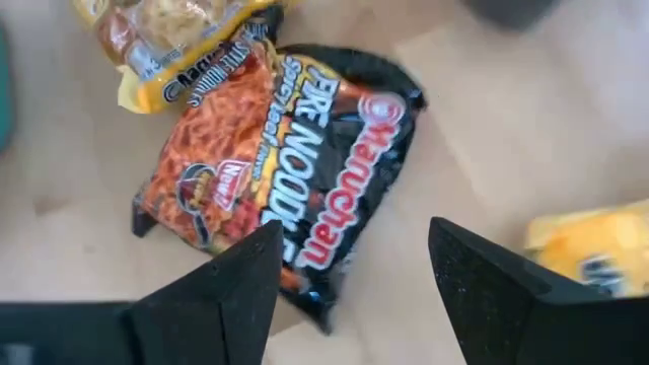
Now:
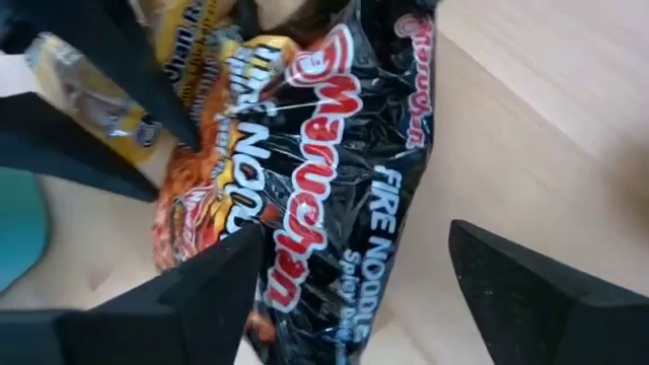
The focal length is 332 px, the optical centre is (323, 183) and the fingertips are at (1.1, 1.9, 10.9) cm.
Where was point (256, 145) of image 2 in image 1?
[305, 144]
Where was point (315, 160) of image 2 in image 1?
[356, 170]
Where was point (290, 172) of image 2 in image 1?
[335, 173]
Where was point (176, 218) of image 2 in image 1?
[202, 182]
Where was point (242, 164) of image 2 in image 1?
[291, 156]
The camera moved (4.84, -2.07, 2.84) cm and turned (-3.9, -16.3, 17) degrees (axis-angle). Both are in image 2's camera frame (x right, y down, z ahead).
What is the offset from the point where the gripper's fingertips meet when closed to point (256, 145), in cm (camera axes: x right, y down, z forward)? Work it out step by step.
Match in image 1: (305, 144)
Lens distortion: small
With the camera's turn undone = (305, 144) rotated by (3.9, 16.3, -17) degrees = (385, 113)
Disparity in x = 385 - 256 = 129 px
Pixels from centre = 385 - 323 = 62 px
Depth = (focal length · move right - pixels from centre · move ahead) / disparity = (332 · 4.84 - 62 · 2.84) / 129 = (1606.88 - 176.08) / 129 = 1430.8 / 129 = 11.1 cm
Right of the camera = (x - centre x) · depth / focal length = (256 - 323) · 11.1 / 332 = -2.2 cm
Down from the camera = (y - centre y) · depth / focal length = (145 - 183) · 11.1 / 332 = -1.3 cm
Offset = (right, down, depth) - fingertips = (-2.2, -1.3, 11.1) - (1.1, 1.9, 10.9) = (-3.3, -3.2, 0.2) cm
Between the fingers? no
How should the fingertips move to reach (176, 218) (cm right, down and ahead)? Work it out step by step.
Match in image 1: (202, 182)
Lens distortion: small
With the camera's turn undone = (202, 182) rotated by (3.9, 16.3, -17) degrees = (302, 180)
Disparity in x = 302 - 176 = 126 px
Pixels from centre = 302 - 323 = -21 px
Depth = (focal length · move right - pixels from centre · move ahead) / disparity = (332 · 4.84 - (-21) · 2.84) / 126 = (1606.88 - (-59.64)) / 126 = 1666.52 / 126 = 13.2 cm
Right of the camera = (x - centre x) · depth / focal length = (176 - 323) · 13.2 / 332 = -5.8 cm
Down from the camera = (y - centre y) · depth / focal length = (218 - 183) · 13.2 / 332 = 1.4 cm
Offset = (right, down, depth) - fingertips = (-5.8, 1.4, 13.2) - (1.1, 1.9, 10.9) = (-6.9, -0.5, 2.3) cm
Between the fingers? no
